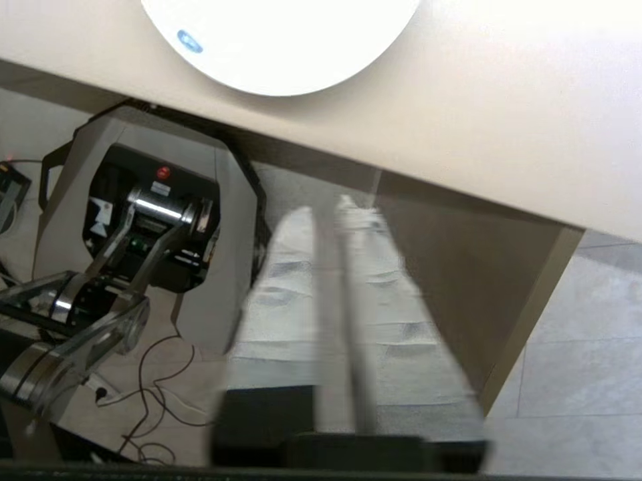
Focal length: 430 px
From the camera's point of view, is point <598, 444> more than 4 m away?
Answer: No.
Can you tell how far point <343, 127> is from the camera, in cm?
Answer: 25.0 cm.
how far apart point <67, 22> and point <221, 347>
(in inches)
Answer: 46.2 in.
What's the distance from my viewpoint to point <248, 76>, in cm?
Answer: 17.7 cm.
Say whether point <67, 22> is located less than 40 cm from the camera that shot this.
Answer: Yes.
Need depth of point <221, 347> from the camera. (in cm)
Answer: 129.9 cm.
